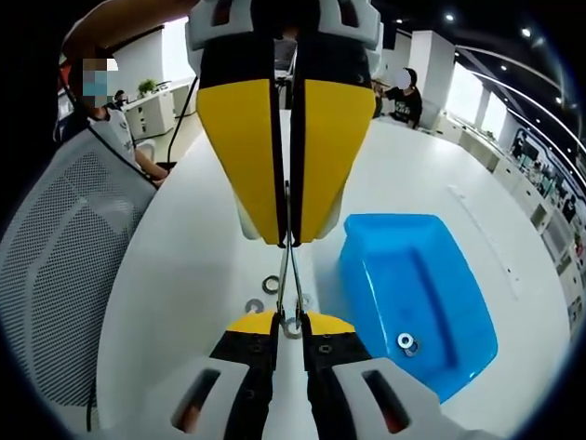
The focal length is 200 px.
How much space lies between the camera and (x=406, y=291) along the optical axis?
167 millimetres

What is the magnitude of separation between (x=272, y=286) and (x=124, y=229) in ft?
0.720

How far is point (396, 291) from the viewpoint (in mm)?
167

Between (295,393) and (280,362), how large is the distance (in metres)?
0.029

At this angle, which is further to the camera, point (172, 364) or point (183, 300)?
point (183, 300)

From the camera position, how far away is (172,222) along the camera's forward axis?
0.708ft

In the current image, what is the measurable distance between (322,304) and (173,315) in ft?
0.441

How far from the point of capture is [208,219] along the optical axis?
0.224 meters

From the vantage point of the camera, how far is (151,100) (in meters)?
2.078

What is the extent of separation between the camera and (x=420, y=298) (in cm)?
16.0

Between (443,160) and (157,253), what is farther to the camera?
(443,160)

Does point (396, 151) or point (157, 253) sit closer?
point (157, 253)

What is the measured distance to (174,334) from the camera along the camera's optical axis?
12.4cm

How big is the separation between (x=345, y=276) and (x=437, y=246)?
11.2 cm

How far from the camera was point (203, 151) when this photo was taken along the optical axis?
0.361 metres

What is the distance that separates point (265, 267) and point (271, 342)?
0.113m

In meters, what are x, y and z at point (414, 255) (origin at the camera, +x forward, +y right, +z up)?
(0.197, 0.142, -0.041)

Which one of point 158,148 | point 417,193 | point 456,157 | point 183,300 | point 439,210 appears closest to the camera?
point 183,300

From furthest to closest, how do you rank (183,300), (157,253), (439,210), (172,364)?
(439,210) → (157,253) → (183,300) → (172,364)

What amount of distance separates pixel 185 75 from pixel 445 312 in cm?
491.2

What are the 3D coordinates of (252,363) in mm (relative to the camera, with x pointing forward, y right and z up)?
(59, -15, -54)

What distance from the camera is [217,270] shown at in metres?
0.177

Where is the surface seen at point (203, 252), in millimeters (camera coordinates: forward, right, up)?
(189, -94, -34)
